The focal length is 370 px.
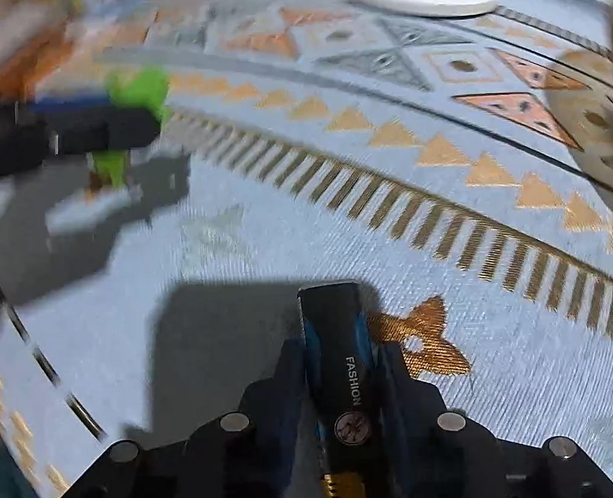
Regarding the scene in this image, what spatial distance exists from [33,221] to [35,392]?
12.1cm

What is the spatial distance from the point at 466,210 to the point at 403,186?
3.1 centimetres

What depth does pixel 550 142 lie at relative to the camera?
170mm

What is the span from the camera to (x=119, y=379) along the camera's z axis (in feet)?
0.45

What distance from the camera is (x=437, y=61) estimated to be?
0.725ft

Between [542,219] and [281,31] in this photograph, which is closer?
[542,219]

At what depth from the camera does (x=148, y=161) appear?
0.21m

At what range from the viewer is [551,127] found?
0.578 ft

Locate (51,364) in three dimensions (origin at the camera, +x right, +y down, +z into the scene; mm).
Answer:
(-128, 55, 145)

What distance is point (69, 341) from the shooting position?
15.1 centimetres

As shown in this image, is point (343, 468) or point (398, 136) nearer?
point (343, 468)

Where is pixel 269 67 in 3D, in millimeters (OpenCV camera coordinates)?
(-28, -129, 241)

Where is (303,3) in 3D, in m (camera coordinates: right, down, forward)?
(-0.007, -0.241, 0.305)

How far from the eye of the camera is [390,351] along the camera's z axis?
106 mm

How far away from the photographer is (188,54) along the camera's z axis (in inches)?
11.03

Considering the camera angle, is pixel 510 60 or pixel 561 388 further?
pixel 510 60

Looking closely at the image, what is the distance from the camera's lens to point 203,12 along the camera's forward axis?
0.34m

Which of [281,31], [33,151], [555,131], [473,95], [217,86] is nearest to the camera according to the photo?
[33,151]

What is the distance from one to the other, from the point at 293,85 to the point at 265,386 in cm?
19.4

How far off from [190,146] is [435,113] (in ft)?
0.47

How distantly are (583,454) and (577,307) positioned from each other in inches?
3.41

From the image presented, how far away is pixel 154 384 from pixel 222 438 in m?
0.08

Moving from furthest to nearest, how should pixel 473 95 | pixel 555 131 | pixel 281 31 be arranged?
pixel 281 31, pixel 473 95, pixel 555 131
